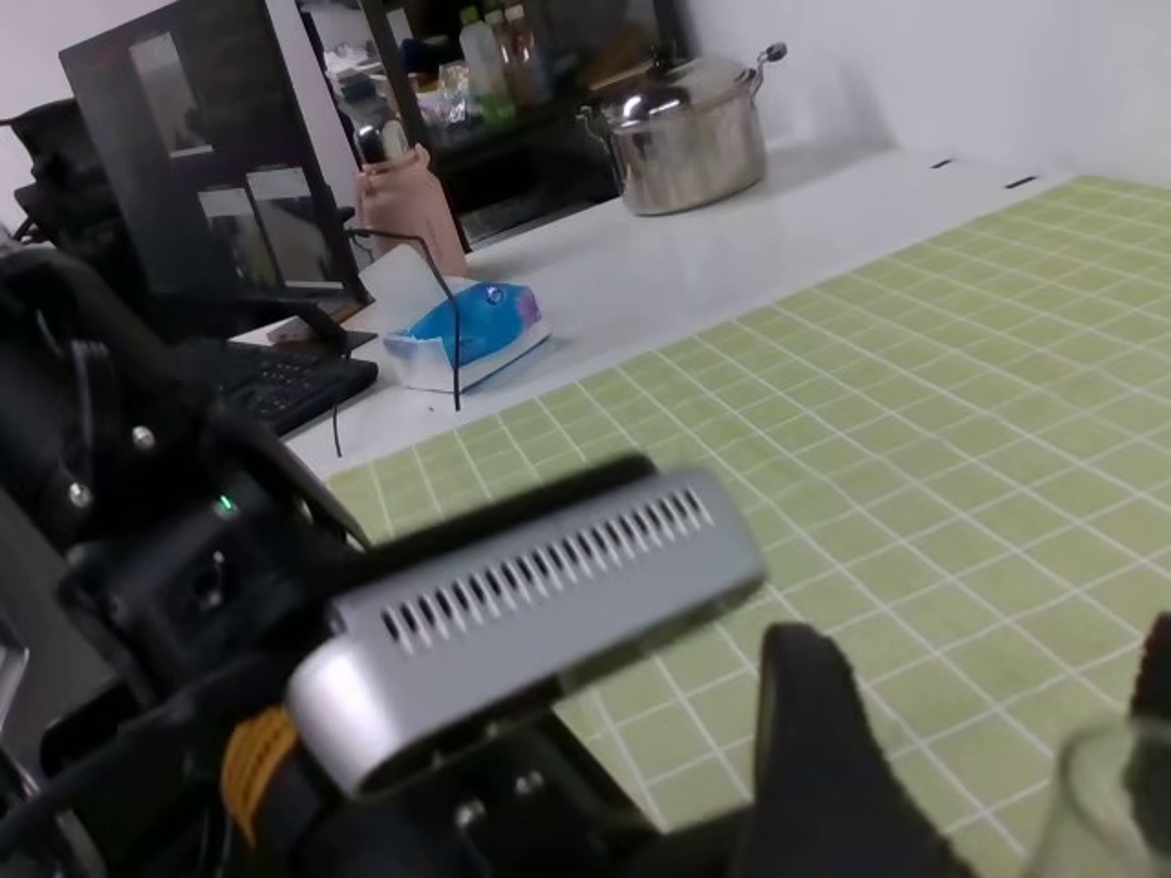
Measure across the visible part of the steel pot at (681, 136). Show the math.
Physical span ≈ 18.8 cm
Opposite edges: (681, 67), (700, 204)
Span in pixels = √((700 − 681)² + (204 − 67)²) = 138 px
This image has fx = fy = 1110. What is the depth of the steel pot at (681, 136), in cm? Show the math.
Distance = focal length × physical span ÷ span in pixels = 1110 × 18.8 ÷ 138 = 151.2 cm
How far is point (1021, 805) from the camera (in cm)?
45.3
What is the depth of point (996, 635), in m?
0.547
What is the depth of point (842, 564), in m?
0.635
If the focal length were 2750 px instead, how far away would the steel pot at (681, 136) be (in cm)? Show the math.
Distance = focal length × physical span ÷ span in pixels = 2750 × 18.8 ÷ 138 = 374.6 cm
